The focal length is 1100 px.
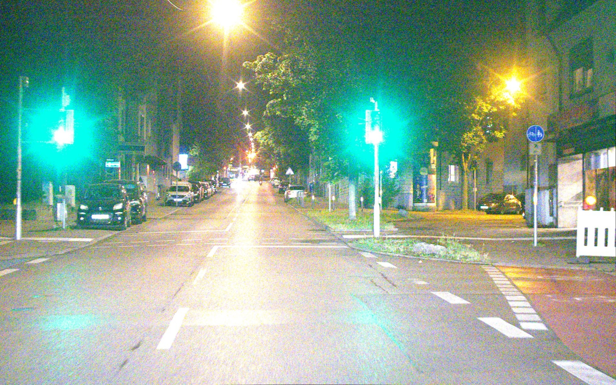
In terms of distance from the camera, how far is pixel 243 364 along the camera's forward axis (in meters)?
9.29

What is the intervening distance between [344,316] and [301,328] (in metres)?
1.07

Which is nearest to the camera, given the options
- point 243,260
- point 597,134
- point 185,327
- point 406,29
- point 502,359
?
point 502,359

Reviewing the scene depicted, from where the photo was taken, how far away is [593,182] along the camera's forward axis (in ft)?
108

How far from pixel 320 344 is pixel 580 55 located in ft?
91.9

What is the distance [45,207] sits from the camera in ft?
142

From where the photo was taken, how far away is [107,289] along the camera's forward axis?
1582 centimetres

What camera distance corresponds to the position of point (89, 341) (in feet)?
35.1

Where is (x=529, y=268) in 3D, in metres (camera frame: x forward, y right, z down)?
(21.43, 4.35, 1.54)

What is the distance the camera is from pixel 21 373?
29.3 feet

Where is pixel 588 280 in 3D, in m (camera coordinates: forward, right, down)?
(18.40, 4.73, 1.53)

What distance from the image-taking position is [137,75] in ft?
200

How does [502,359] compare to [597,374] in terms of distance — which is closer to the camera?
[597,374]

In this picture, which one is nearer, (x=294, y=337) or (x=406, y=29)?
(x=294, y=337)

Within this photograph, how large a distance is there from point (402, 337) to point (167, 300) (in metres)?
4.30

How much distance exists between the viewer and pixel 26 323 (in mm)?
12199

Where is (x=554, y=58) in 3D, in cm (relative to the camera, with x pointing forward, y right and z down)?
(4598, 1039, -540)

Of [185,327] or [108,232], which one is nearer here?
[185,327]

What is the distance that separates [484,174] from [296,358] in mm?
62954

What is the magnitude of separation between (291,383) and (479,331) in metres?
3.47

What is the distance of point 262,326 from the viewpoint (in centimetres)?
1172

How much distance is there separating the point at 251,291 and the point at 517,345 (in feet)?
18.7

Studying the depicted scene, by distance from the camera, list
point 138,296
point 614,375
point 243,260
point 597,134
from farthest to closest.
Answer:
point 597,134 → point 243,260 → point 138,296 → point 614,375
